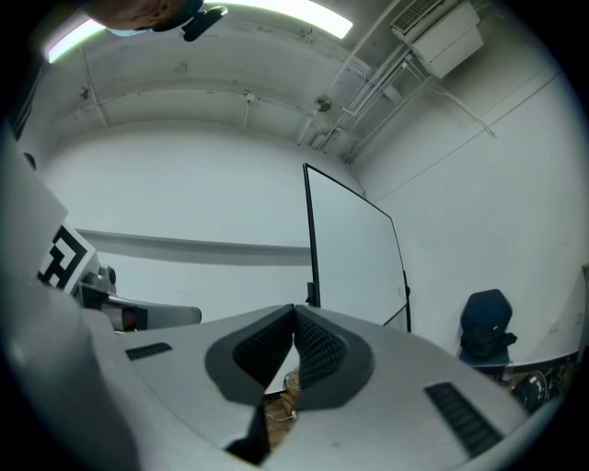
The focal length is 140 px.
Estimate the camera's range to point column 260, row 125. No need to be exact. Reply in plain English.

The depth is 60 in.

How far apart, point to point, are point column 221, row 204 and point column 243, row 153? No need to be exact. Reply in plain English.

Somewhere around 28 in.

Depth estimate for point column 180, row 172, please. No need to be exact. Reply in plain English.

It's 38 in away.

depth of point column 243, row 153
No need to be exact. Reply in plain English.

52 in.

Report the point-to-point distance between point column 396, row 222 and point column 260, row 125. No need to be exact. Reply in plain English.

Best guess: 83 in.

